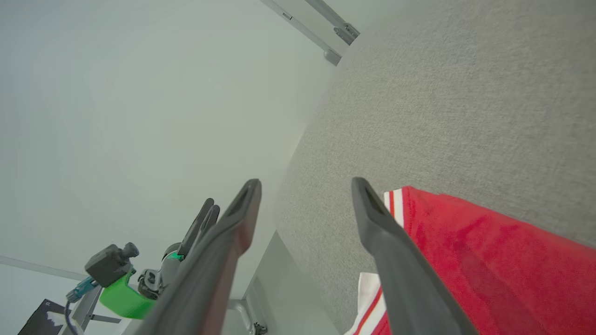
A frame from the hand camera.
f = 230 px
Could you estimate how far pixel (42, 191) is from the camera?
70.5 centimetres

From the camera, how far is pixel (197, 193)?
89.0 centimetres

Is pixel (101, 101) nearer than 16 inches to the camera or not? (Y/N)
N

